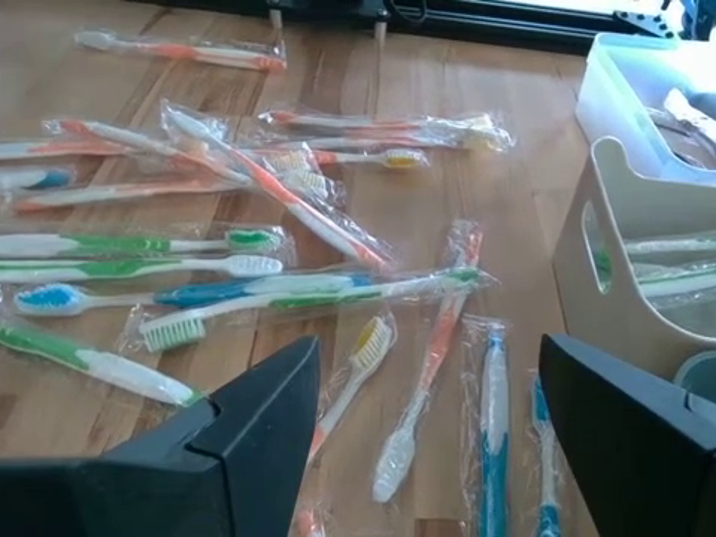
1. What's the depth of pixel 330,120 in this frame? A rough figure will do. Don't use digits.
thirty-nine centimetres
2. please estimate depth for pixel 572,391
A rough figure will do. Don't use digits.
nine centimetres
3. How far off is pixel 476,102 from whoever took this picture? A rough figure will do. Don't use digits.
forty-three centimetres
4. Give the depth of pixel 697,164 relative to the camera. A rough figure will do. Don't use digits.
thirty centimetres
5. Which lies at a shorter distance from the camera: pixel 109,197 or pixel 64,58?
pixel 109,197
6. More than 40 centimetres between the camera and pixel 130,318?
no
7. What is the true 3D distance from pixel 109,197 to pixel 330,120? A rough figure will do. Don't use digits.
seventeen centimetres
